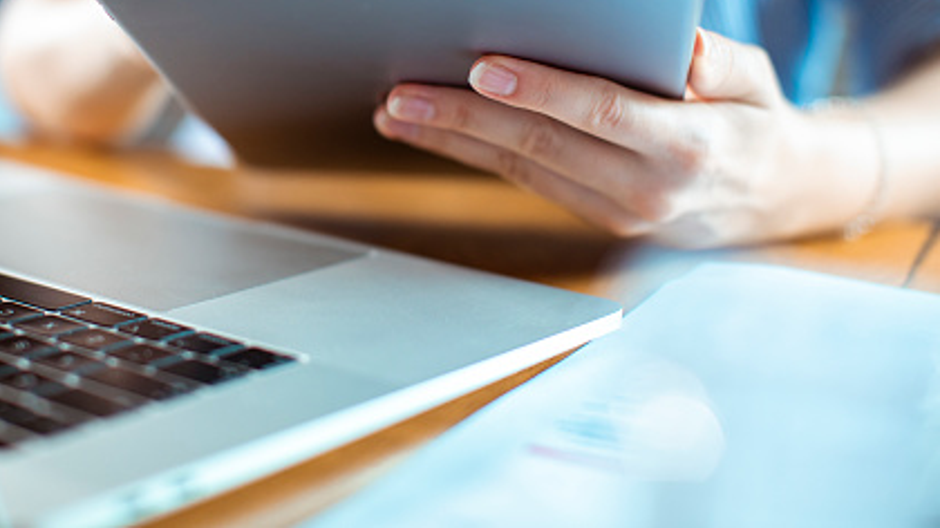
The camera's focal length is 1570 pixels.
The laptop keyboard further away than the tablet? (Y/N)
N

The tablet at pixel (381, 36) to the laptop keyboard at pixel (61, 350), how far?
About 14.0 centimetres

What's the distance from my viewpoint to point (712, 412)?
About 38.5 centimetres

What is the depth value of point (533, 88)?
About 45.9 centimetres

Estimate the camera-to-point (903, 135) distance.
About 60.4 centimetres

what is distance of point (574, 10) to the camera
About 43.0 centimetres

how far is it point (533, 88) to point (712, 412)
About 11.6 centimetres

